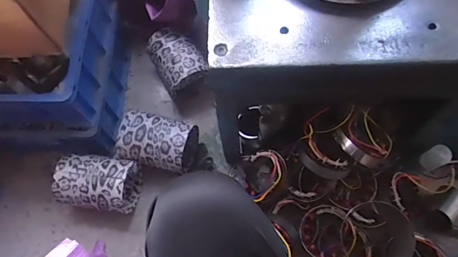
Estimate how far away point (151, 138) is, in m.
0.867
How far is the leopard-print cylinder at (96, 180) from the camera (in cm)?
88.3
